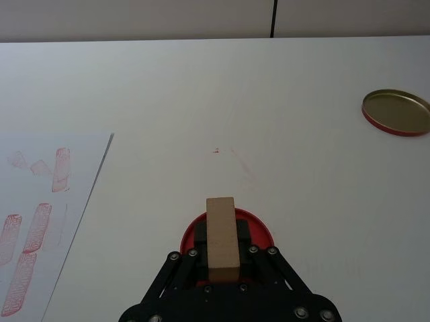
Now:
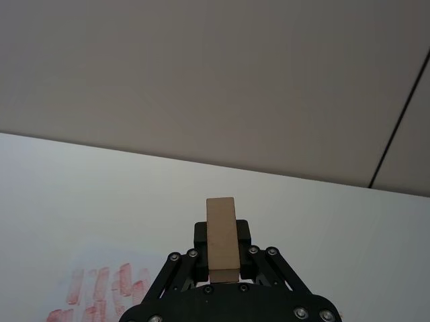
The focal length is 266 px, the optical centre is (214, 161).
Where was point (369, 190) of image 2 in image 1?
[271, 38]
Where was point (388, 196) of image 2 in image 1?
[289, 40]
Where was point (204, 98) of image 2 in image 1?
out of view
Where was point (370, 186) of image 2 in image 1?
[272, 34]
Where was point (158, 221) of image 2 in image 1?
[20, 102]
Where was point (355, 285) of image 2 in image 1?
[241, 122]
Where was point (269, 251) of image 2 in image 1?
on the gripper
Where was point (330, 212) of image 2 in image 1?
[225, 63]
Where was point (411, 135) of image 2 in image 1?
out of view
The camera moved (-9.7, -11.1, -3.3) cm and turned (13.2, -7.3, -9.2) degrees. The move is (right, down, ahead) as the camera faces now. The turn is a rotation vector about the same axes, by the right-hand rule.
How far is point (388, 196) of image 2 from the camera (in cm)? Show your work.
Same point in image 1: (289, 40)
Lens distortion: small
Without the rotation = (289, 40) rotated by (-13.2, 7.3, 9.2) degrees = (334, 119)
Shift in y = 119 - 196 = -77 px
Pixels from centre = 119 - 161 = -42 px
Depth = (focal length · move down - pixels from centre · move ahead) / shift = (266 · (-11.1) - (-42) · (-3.3)) / (-77) = (-2952.6 - 138.6) / (-77) = -3091.2 / (-77) = 40.1 cm
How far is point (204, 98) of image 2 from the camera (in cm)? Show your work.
Same point in image 1: out of view, so can't triangulate
Estimated depth ≈ 40.3 cm
